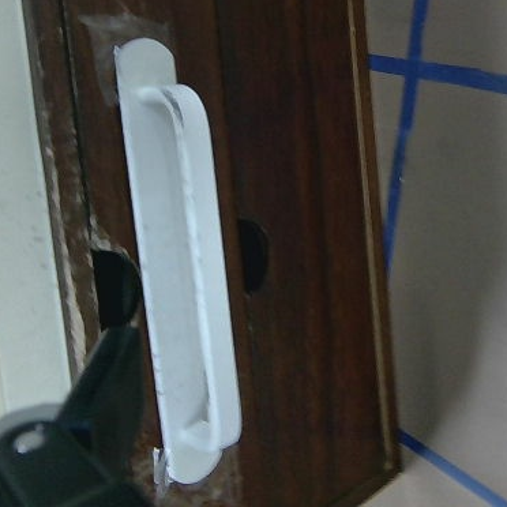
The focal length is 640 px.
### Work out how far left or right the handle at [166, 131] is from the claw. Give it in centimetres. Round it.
Left 7 cm.

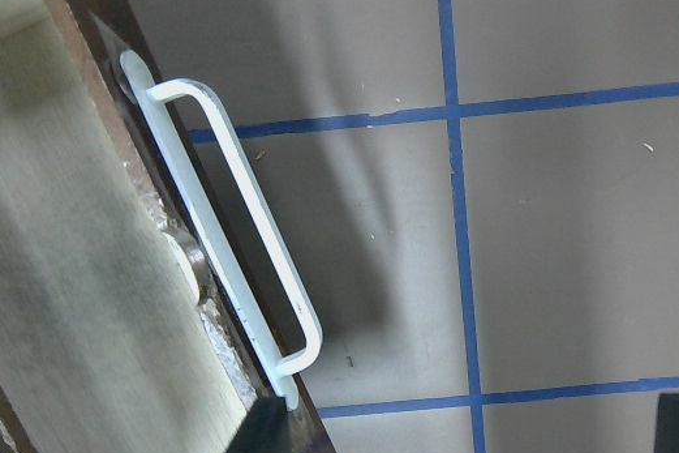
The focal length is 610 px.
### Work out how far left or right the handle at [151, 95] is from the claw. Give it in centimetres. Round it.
Left 16 cm.

